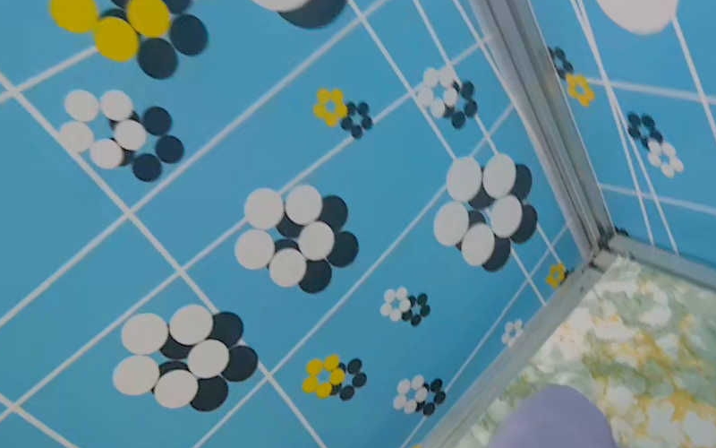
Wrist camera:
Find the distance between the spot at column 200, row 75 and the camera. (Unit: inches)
Approx. 20.4 in.
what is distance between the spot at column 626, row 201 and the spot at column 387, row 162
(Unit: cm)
Approx. 29.9 cm.
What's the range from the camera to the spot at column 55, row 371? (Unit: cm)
Approx. 52.0 cm.
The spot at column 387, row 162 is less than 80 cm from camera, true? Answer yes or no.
Yes.
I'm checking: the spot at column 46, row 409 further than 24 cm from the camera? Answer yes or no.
Yes.
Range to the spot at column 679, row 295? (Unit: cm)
Approx. 58.9 cm.
